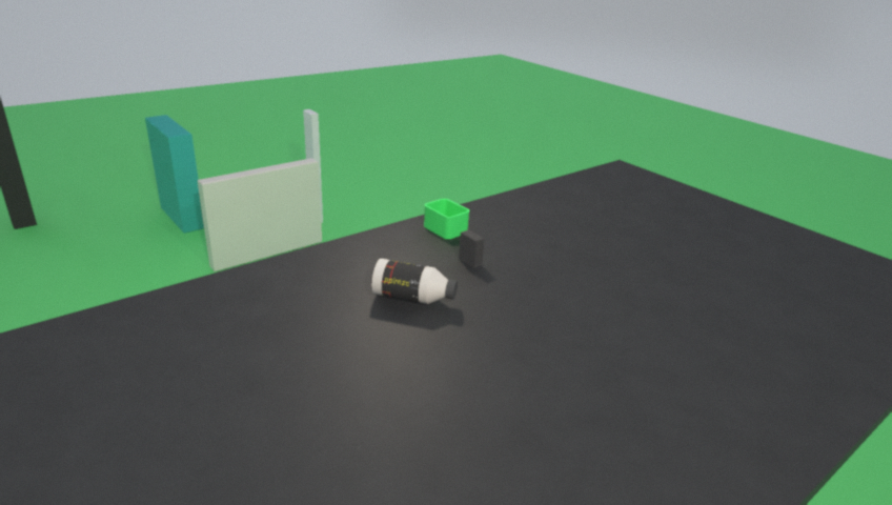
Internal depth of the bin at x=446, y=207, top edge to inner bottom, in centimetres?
4 centimeters

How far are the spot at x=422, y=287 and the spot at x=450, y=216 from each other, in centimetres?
32 centimeters

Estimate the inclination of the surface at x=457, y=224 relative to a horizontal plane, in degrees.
90°

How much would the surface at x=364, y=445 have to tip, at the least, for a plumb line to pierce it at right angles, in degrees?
0°

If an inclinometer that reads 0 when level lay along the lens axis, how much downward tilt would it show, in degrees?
28°

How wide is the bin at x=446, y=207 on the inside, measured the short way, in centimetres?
5 centimeters

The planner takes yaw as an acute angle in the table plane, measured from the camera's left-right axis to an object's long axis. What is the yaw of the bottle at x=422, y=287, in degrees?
14°

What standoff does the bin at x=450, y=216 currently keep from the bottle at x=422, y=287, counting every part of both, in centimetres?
19 centimeters

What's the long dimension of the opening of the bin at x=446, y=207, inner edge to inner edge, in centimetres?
7 centimeters

